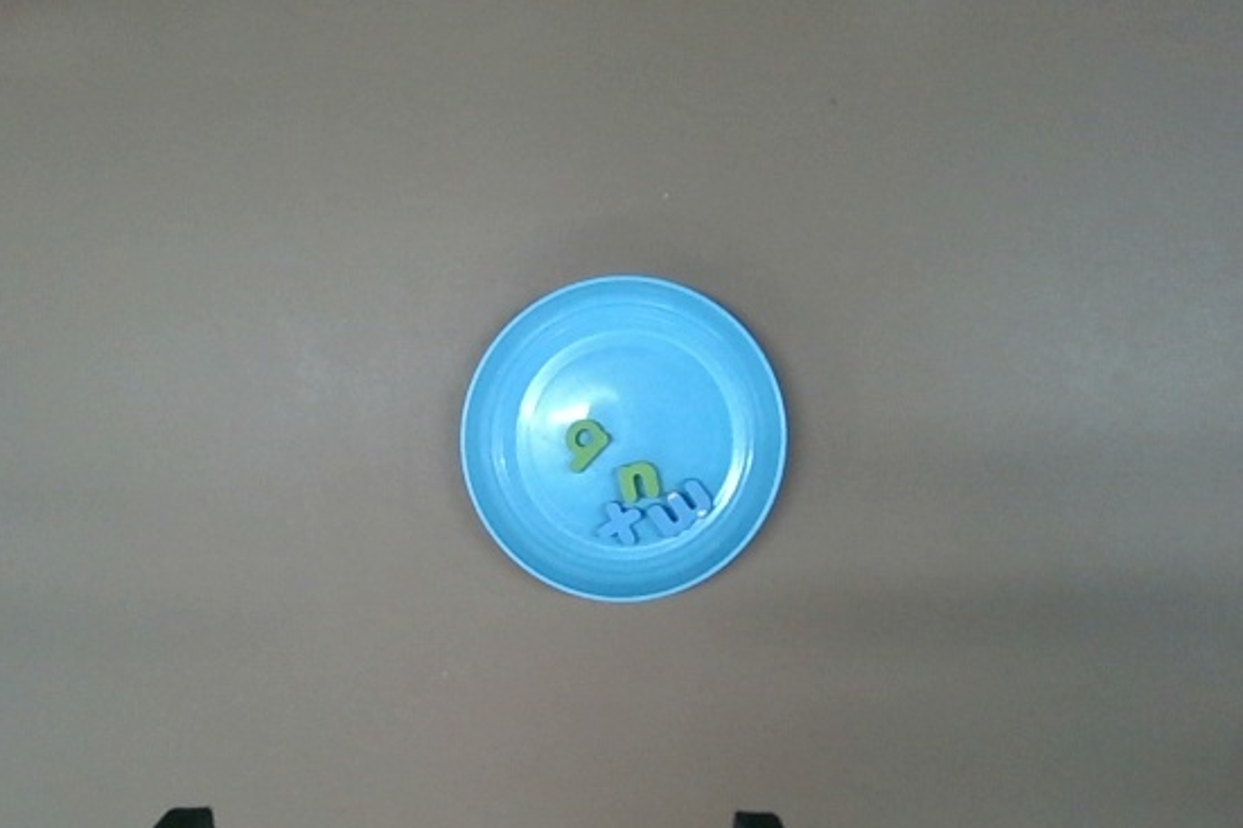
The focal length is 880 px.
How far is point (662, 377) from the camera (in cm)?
54.6
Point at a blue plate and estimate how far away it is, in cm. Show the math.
Location: (510, 375)
Edge pixels: (461, 438), (788, 438)
Span in pixels = 788 − 461 = 327 px
True span ≈ 20.1 cm
Distance from the camera = focal length × true span / span in pixels = 880 × 20.1 / 327 = 54.1 cm
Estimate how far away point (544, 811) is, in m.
0.602
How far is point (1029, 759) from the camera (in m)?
0.547
